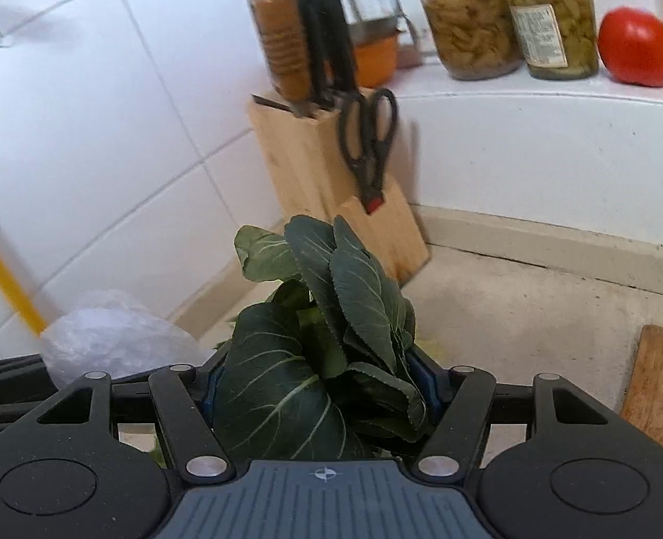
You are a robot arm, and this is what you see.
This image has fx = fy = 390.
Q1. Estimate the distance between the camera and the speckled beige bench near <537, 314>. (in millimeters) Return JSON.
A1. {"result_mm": 306}

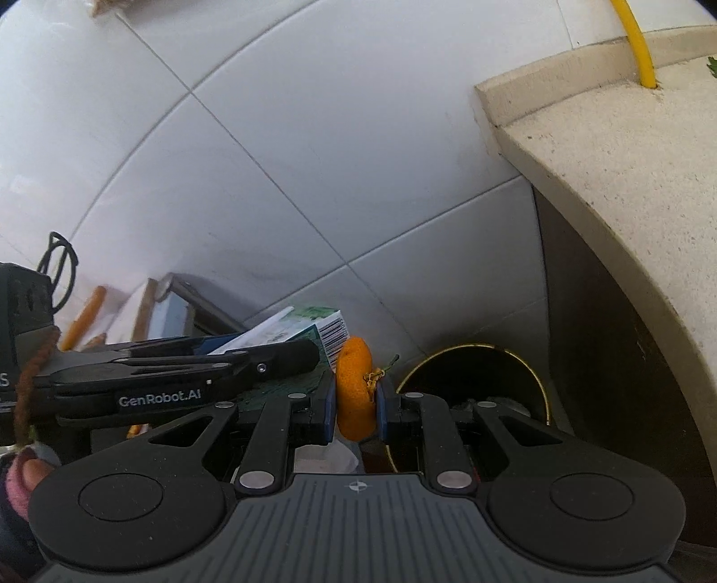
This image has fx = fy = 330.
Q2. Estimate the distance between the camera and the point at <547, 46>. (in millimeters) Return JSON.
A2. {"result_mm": 201}

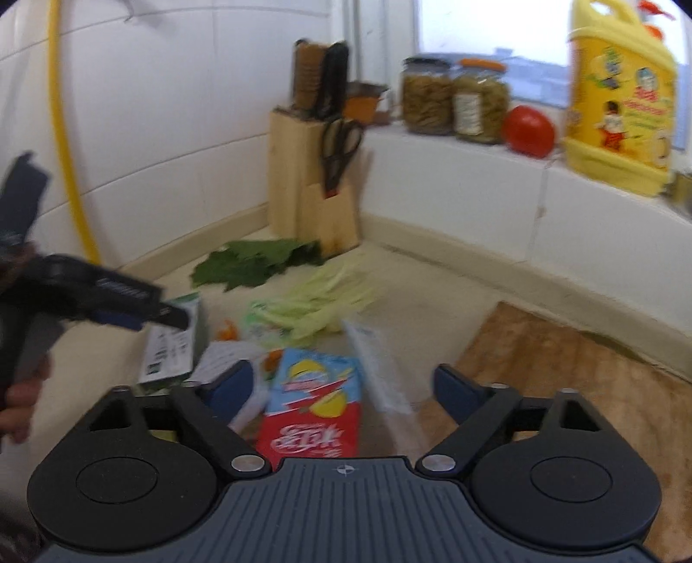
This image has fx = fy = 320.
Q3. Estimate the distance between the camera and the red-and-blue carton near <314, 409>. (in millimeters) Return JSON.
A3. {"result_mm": 208}

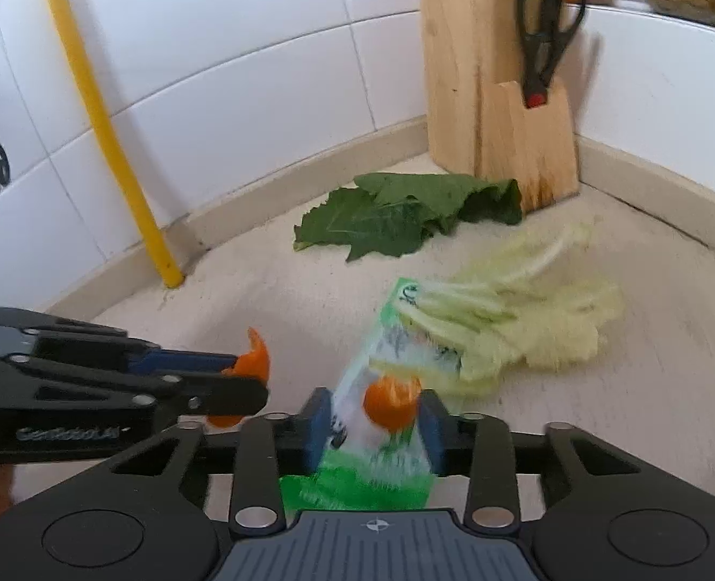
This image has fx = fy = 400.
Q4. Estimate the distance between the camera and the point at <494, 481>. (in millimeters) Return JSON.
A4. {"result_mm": 63}

